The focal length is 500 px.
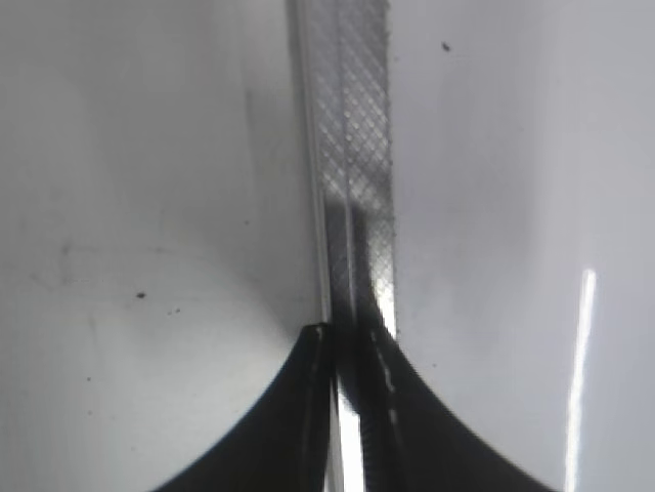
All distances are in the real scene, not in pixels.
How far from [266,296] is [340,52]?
5.8 centimetres

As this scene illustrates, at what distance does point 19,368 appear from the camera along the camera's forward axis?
0.119 meters

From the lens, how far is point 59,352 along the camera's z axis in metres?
0.119

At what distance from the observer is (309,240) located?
119 mm

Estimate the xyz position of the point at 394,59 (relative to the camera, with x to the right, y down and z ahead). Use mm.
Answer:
(14, -36, 108)

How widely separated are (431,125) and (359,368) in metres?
0.057

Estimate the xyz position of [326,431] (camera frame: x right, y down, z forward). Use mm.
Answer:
(0, 39, 98)

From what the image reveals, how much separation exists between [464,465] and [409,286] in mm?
60

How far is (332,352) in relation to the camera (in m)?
0.114

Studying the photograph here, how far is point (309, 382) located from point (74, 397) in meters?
0.068

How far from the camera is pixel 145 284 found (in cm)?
11.7

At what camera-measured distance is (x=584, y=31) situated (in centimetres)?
11.3

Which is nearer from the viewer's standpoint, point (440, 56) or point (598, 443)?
point (440, 56)

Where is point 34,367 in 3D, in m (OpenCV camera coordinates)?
(-0.069, 0.032, 0.119)

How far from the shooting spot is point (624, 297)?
13.3 centimetres

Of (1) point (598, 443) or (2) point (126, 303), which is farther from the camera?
(1) point (598, 443)

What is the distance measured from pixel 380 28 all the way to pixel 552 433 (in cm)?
11.8

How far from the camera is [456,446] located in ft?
0.232

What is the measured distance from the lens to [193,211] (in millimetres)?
114

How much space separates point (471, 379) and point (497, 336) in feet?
0.045

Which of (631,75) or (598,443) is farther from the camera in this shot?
(598,443)
